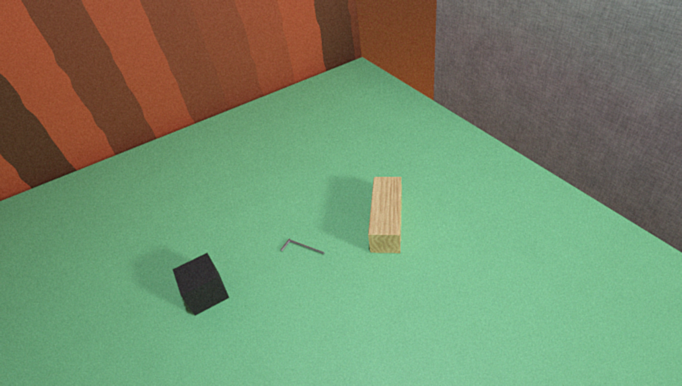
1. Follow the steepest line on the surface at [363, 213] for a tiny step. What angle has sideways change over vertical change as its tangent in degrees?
90 degrees.
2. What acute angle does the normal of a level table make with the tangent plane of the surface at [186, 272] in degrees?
90 degrees.
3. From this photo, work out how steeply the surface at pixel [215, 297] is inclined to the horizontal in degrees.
90 degrees.
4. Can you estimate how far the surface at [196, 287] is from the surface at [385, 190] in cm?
29.2 centimetres.
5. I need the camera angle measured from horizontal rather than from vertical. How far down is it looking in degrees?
43 degrees.
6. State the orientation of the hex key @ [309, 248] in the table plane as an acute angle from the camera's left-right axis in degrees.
29 degrees.
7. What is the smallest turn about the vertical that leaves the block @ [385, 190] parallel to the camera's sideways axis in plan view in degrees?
83 degrees.
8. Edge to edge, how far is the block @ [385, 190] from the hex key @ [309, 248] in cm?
6.6 centimetres.
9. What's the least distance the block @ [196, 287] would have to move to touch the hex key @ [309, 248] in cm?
9.0 centimetres.
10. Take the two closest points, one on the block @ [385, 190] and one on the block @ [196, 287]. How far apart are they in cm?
20.3 centimetres.
